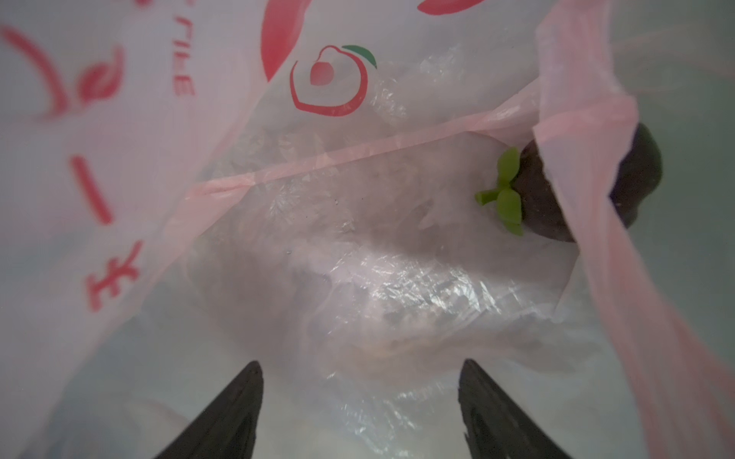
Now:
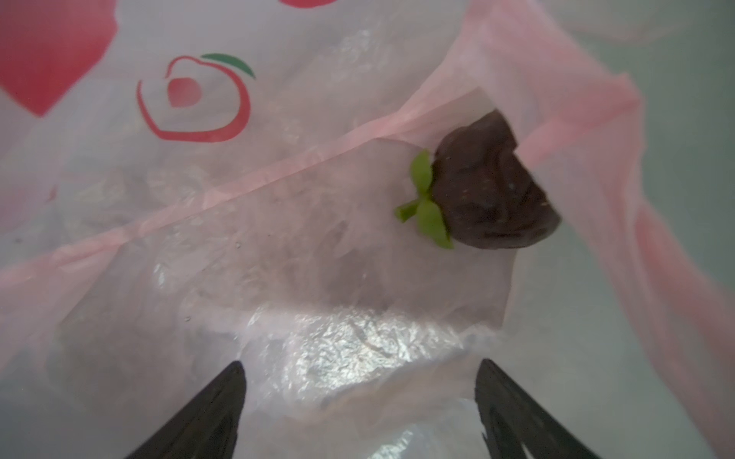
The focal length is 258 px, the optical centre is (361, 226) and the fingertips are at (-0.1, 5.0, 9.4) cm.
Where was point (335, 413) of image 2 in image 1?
[401, 353]
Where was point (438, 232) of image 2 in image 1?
[514, 217]
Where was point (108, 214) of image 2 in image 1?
[247, 161]
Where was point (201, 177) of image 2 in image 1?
[317, 143]
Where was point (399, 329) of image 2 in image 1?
[466, 298]
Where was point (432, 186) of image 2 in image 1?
[516, 177]
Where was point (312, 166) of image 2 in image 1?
[409, 147]
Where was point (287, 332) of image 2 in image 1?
[371, 283]
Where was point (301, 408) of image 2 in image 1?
[374, 343]
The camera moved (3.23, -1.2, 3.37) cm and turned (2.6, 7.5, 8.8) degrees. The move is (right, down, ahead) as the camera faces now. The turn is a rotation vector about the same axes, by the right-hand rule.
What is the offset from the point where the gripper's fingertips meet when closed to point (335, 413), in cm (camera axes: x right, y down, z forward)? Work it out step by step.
Same point in image 1: (401, 353)
Lens distortion: small
With the camera's turn undone = (401, 353) rotated by (-2.6, -7.5, -8.8) degrees = (387, 360)
Parallax in y = 360 − 413 = -53 px
Pixels from centre = 360 − 226 = 134 px
Depth = (focal length × move down − pixels from centre × move ahead) / parallax = (258 × (-1.2) − 134 × 3.37) / (-53) = (-309.6 − 451.58) / (-53) = -761.18 / (-53) = 14.4 cm
Right of the camera ≈ -1.5 cm
Down from the camera ≈ 9.8 cm
From the fingertips = (right, down, depth) − fingertips = (-1.5, 9.8, 14.4) − (-0.1, 5.0, 9.4) = (-1.4, 4.8, 5.0) cm
Between the fingers? no
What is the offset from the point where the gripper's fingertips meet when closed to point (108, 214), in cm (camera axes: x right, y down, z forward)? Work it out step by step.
Same point in image 1: (247, 161)
Lens distortion: small
With the camera's turn undone = (247, 161) rotated by (-2.6, -7.5, -8.8) degrees = (197, 191)
Parallax in x = 197 − 108 = 89 px
Pixels from centre = 197 − 361 = -164 px
Depth = (focal length × move right − pixels from centre × move ahead) / parallax = (258 × 3.23 − (-164) × 3.37) / 89 = (833.34 − (-552.68)) / 89 = 1386.02 / 89 = 15.6 cm
Right of the camera = (x − centre x) × depth / focal length = (108 − 361) × 15.6 / 258 = -15.3 cm
Down from the camera = (y − centre y) × depth / focal length = (214 − 226) × 15.6 / 258 = -0.7 cm
From the fingertips = (right, down, depth) − fingertips = (-15.3, -0.7, 15.6) − (-0.1, 5.0, 9.4) = (-15.2, -5.7, 6.2) cm
Between the fingers? no
